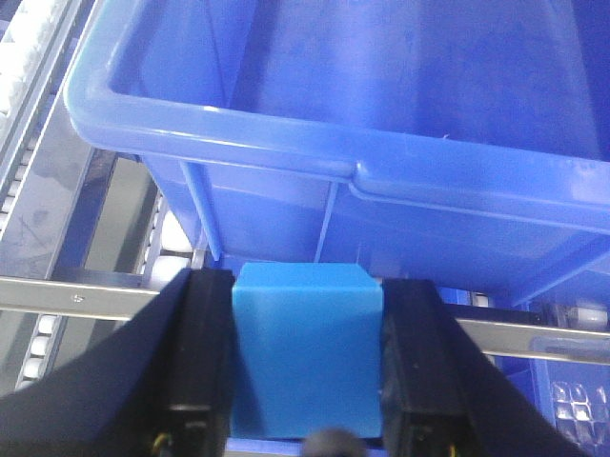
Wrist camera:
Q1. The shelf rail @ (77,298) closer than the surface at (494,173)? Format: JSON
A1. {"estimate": false}

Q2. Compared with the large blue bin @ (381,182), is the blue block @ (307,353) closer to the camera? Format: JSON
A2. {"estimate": true}

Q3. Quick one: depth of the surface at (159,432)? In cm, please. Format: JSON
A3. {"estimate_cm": 8}

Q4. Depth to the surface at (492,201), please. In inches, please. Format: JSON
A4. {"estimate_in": 7}

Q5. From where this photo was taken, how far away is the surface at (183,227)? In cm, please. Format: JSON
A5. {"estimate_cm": 31}

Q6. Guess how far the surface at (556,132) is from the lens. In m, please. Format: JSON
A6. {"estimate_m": 0.40}

